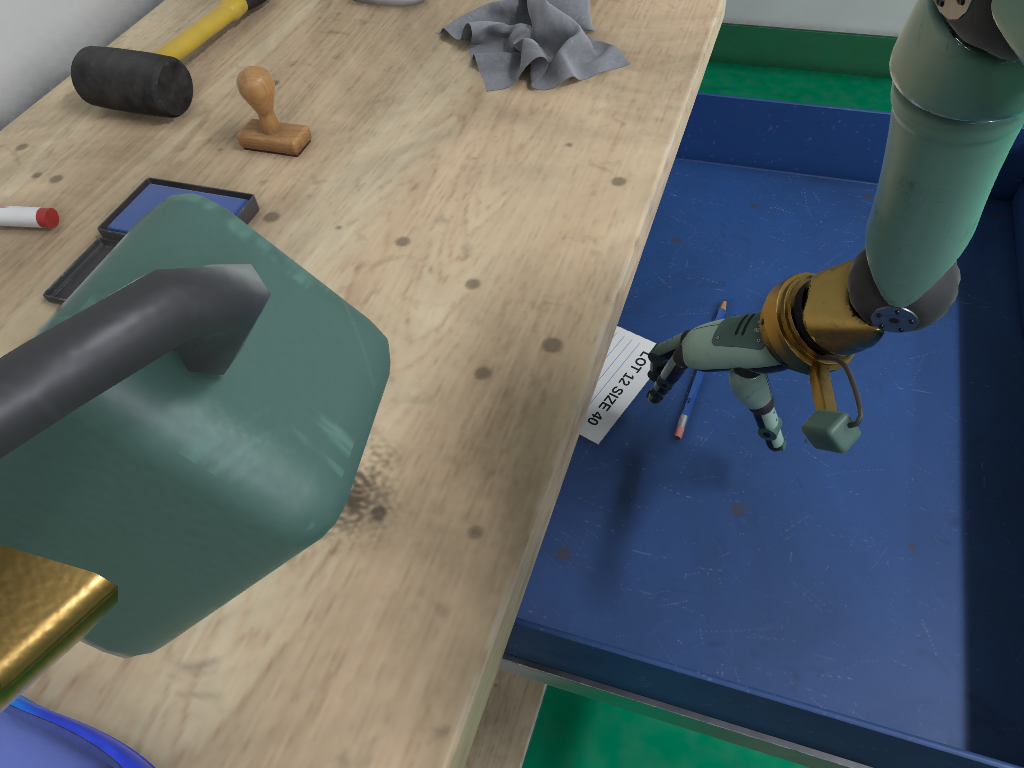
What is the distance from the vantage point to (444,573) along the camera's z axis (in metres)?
0.44

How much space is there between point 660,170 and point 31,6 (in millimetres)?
667

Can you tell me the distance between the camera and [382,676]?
0.41 m

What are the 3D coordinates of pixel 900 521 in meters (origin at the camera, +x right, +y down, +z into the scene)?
(0.299, 0.106, 0.605)

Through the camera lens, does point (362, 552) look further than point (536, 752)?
No

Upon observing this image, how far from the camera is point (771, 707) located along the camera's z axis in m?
0.46

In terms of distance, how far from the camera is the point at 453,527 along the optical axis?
45.8 cm

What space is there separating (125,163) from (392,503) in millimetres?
473

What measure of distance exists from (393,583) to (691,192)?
2.001 ft

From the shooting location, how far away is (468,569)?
440 mm

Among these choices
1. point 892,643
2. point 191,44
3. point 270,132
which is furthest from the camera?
point 191,44

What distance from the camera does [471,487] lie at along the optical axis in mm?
474

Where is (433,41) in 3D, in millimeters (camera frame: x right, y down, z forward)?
(-83, -362, 831)

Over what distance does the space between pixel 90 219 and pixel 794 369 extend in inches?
23.08

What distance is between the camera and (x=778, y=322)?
0.48m

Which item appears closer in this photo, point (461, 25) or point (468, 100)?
point (468, 100)

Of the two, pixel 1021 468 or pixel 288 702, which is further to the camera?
pixel 1021 468

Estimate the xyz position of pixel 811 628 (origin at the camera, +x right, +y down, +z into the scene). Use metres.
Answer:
(0.213, 0.174, 0.558)

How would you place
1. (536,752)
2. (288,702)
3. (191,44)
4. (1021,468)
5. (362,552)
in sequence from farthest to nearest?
(536,752), (191,44), (1021,468), (362,552), (288,702)

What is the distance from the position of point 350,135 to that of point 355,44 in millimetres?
174

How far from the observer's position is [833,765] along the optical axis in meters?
0.48

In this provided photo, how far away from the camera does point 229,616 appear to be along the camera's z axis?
1.421 feet

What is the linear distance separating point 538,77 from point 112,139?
414 millimetres
